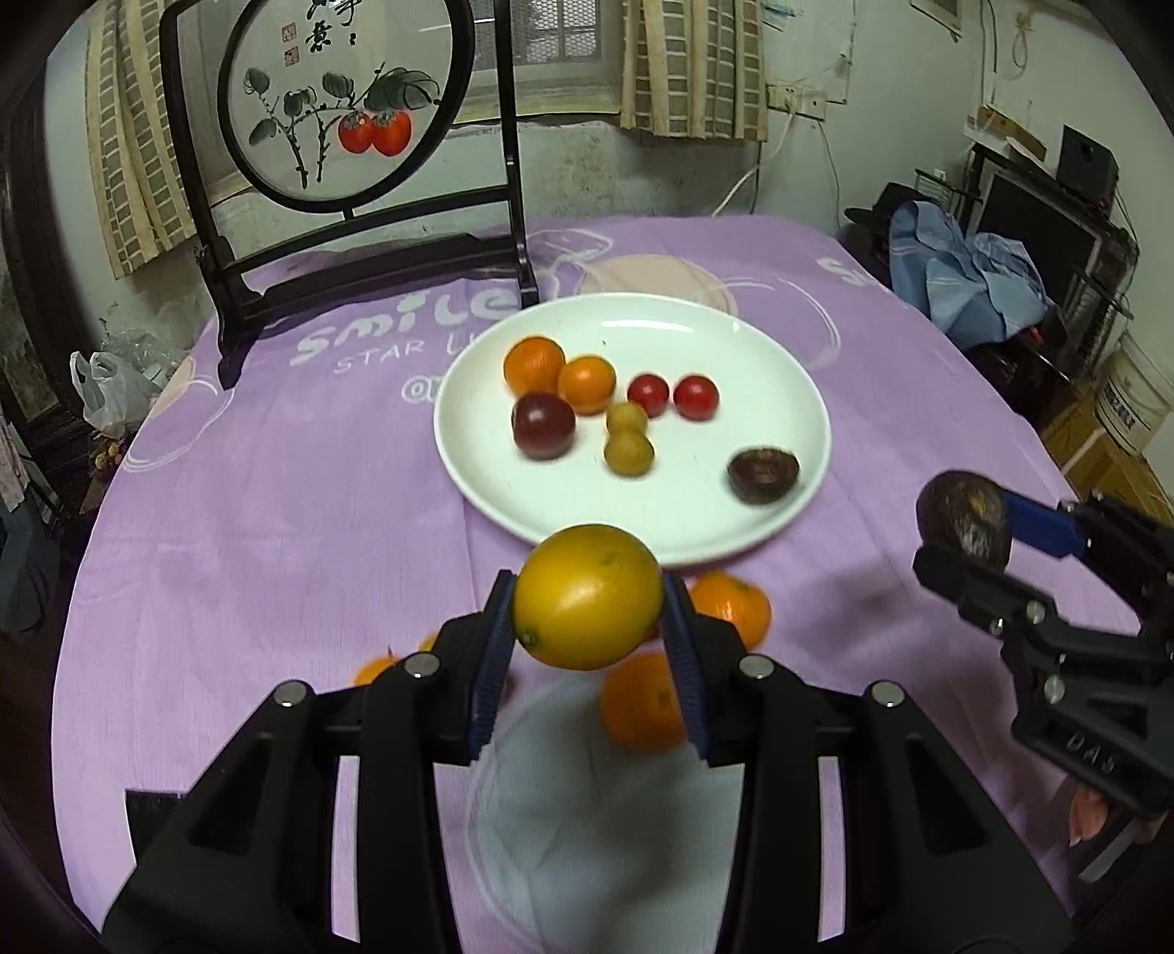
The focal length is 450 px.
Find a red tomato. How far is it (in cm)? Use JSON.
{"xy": [695, 395], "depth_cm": 28.5}
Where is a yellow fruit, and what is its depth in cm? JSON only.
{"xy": [588, 591], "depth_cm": 9.9}
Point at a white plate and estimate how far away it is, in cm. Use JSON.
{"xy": [682, 508], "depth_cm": 25.2}
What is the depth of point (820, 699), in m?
0.07
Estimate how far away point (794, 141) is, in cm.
86.5
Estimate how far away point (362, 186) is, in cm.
32.7
